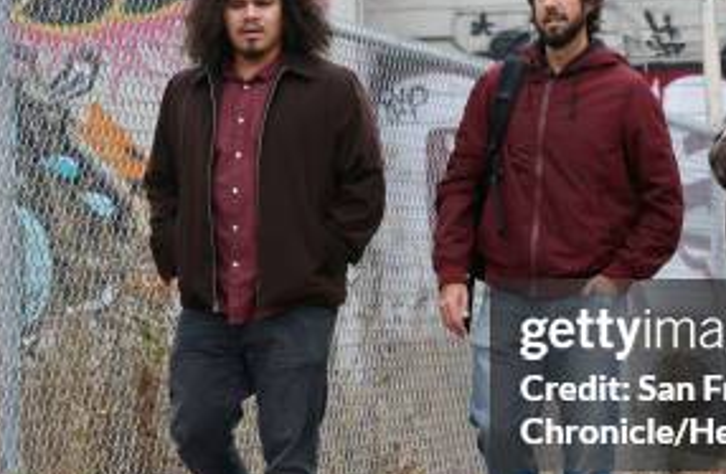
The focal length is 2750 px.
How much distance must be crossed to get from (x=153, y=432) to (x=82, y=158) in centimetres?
94

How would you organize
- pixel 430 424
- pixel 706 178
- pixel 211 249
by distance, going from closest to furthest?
pixel 211 249, pixel 430 424, pixel 706 178

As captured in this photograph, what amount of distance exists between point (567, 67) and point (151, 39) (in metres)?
1.83

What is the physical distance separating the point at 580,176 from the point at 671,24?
51.4 ft

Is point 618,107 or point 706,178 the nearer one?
point 618,107

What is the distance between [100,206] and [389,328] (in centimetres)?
283

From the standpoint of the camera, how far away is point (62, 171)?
841 cm

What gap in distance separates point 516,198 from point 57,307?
4.89ft

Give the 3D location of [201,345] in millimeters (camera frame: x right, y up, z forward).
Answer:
(-454, -308, 7748)

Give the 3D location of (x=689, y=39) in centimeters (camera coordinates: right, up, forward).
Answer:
(275, 167, 2314)

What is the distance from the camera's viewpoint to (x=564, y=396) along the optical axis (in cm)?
776

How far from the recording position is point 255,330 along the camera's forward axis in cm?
769

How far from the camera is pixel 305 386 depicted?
7704mm

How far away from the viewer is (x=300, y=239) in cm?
763

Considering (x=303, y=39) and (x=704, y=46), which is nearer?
(x=303, y=39)

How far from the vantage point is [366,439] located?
10729 mm

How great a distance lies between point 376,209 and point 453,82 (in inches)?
171

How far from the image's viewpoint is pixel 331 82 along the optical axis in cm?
779

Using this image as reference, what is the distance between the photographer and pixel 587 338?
303 inches

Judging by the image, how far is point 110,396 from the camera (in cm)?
858

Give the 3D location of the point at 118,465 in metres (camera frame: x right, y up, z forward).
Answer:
(-0.77, -0.71, 8.61)

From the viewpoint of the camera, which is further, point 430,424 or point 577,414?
point 430,424

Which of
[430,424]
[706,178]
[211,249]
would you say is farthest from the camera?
[706,178]
